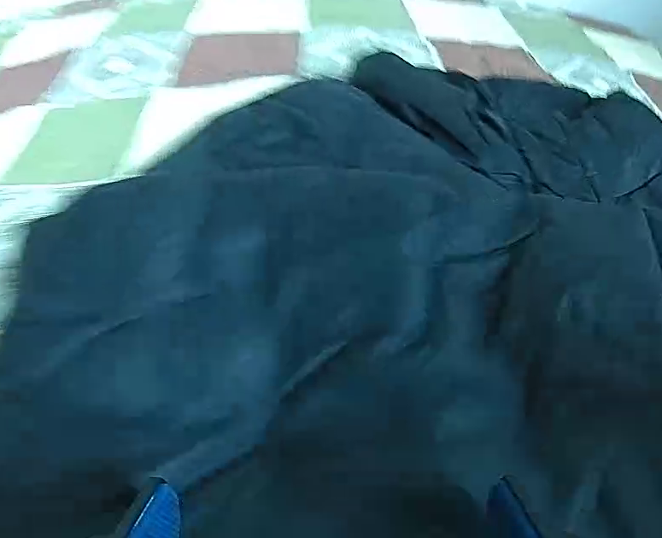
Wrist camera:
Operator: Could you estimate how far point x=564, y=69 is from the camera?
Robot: I'd estimate 15.9 inches.
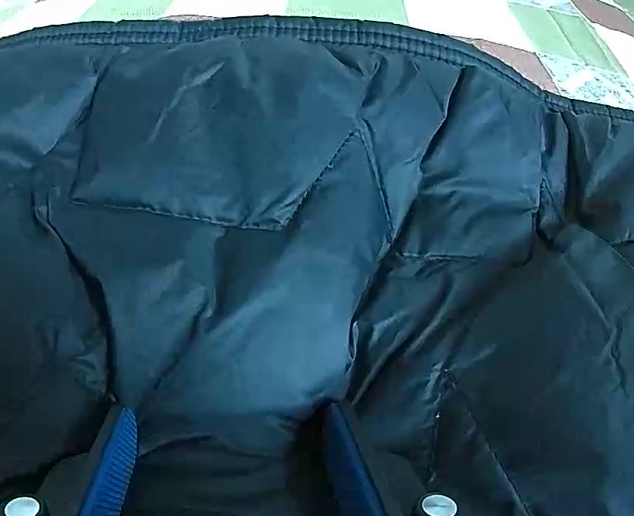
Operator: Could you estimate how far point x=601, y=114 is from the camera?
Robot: I'd estimate 7.1 inches.
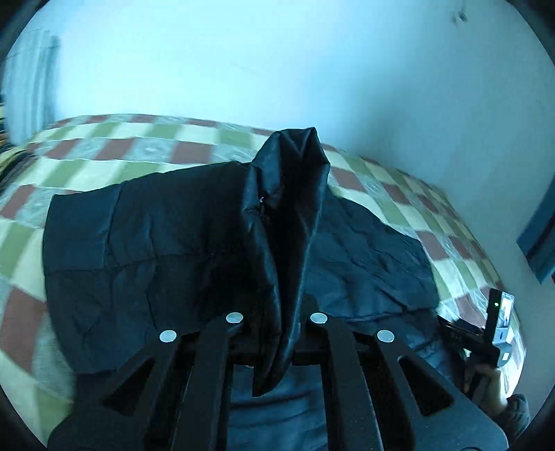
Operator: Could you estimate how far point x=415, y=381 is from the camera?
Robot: I'd estimate 1.7 inches.
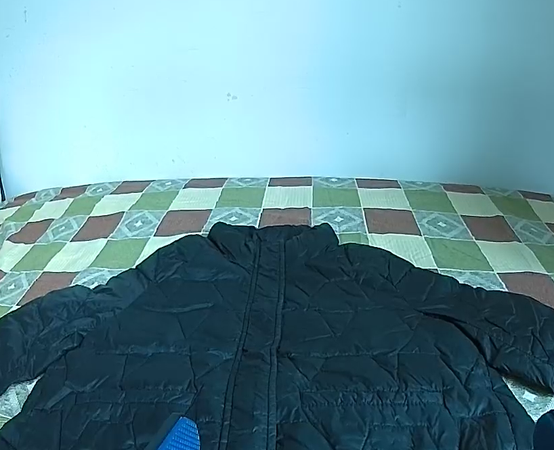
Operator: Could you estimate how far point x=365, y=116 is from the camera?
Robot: I'd estimate 37.1 inches.
